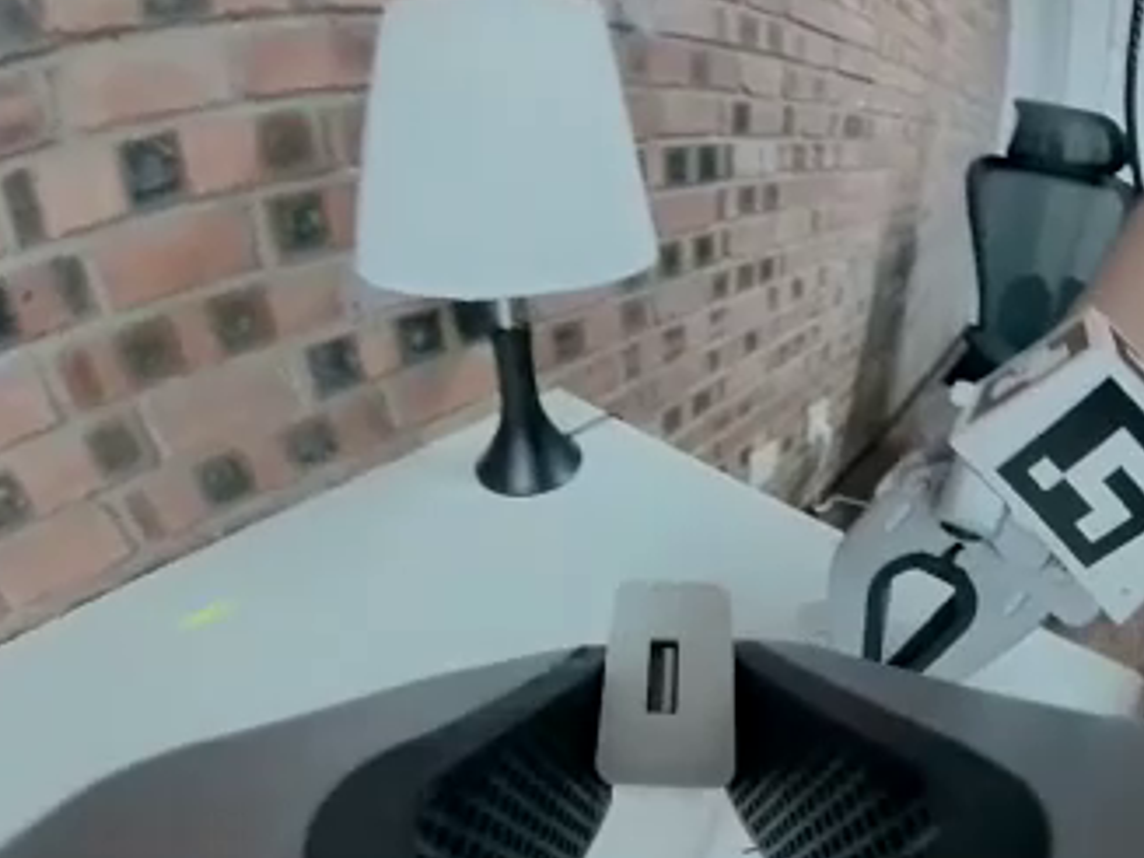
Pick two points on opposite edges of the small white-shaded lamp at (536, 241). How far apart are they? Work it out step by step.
True span: about 18.0 cm
Opposite edges: (358, 241), (652, 241)
Span in pixels = 652 - 358 = 294 px
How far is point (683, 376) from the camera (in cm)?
76.4
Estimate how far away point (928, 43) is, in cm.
110.6
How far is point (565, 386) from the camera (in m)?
0.597
